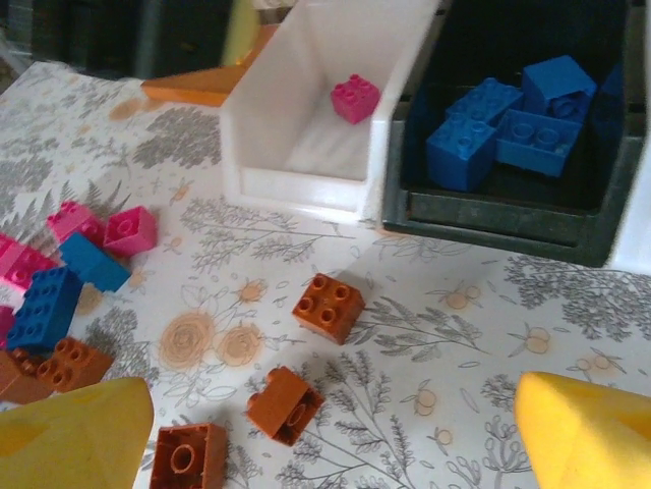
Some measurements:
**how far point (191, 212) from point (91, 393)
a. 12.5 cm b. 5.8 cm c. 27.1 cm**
c

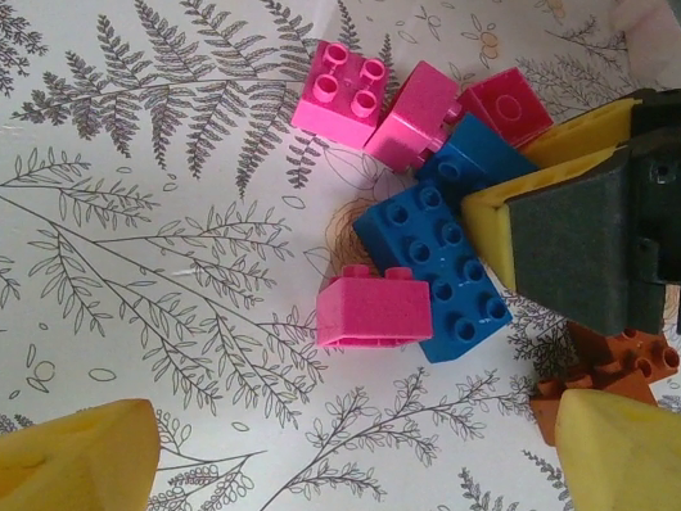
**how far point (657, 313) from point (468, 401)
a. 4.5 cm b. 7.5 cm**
b

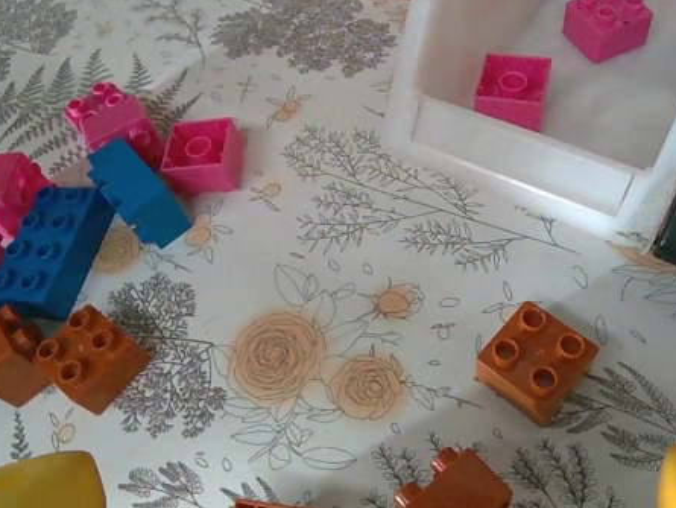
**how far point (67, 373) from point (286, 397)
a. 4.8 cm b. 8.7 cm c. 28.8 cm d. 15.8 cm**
b

